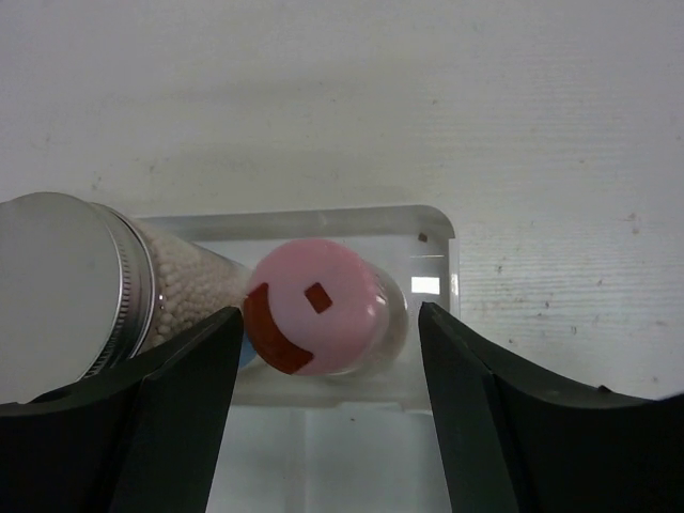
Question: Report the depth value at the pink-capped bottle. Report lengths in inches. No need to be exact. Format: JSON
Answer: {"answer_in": 5}

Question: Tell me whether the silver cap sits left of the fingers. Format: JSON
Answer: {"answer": true}

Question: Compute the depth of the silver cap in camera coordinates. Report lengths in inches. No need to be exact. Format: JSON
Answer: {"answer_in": 4}

